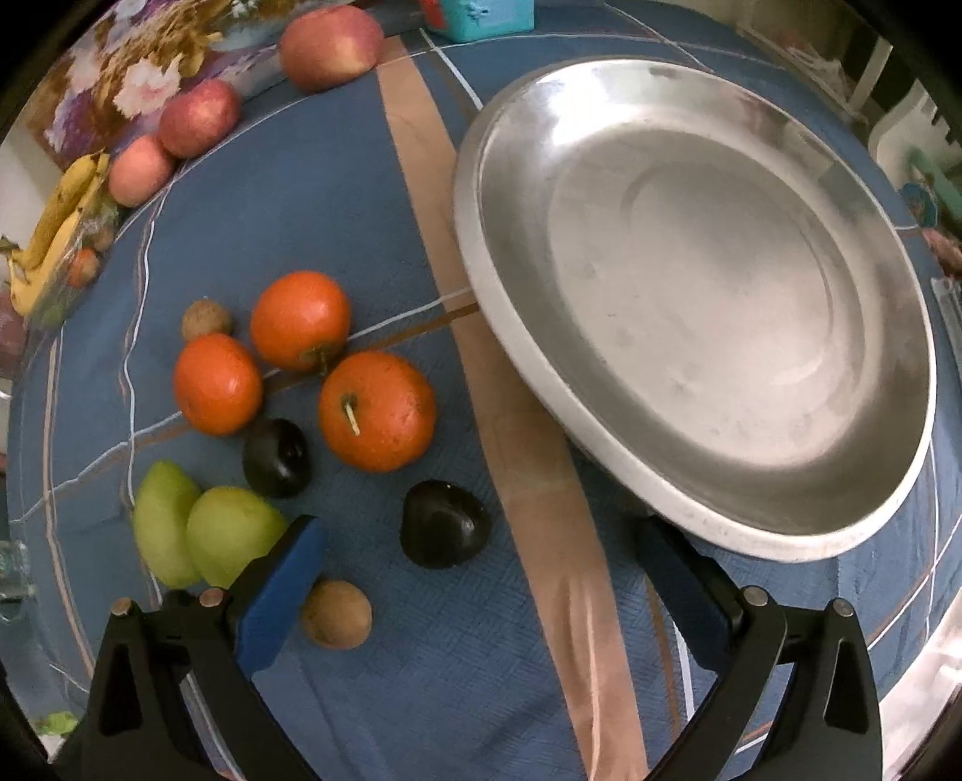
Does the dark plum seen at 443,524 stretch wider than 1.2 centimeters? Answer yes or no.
yes
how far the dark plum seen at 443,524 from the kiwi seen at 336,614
Looks like 4.7 centimeters.
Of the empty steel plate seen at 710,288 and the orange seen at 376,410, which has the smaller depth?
The orange is closest.
